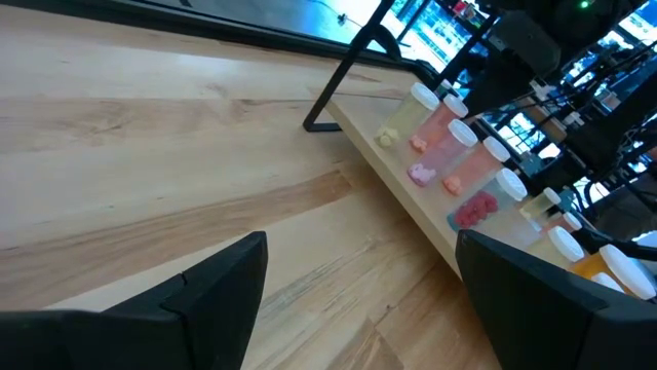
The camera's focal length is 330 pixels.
Q: If this image is rotated 90 degrees clockwise, would the pink bottle at x=438, y=160 end up below or above the gripper?
[A] above [B] below
A: B
Q: If you cut the photo in half but wanted to keep the white cap at x=509, y=181, which half would you keep, right or left?
[A] left [B] right
A: B
